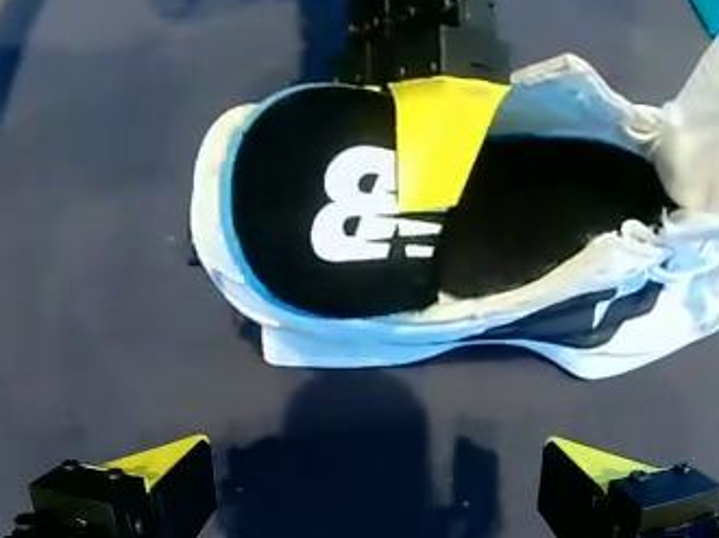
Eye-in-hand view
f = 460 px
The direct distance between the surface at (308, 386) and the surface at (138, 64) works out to 9.1 in.
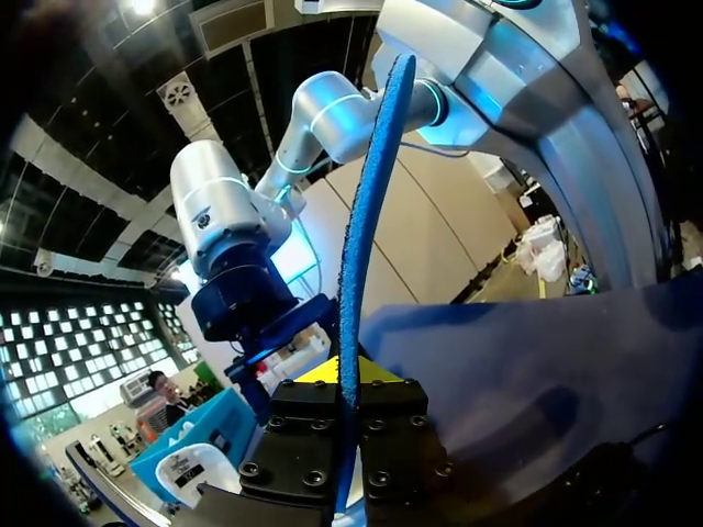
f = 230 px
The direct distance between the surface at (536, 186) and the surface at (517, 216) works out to 24.6 in.
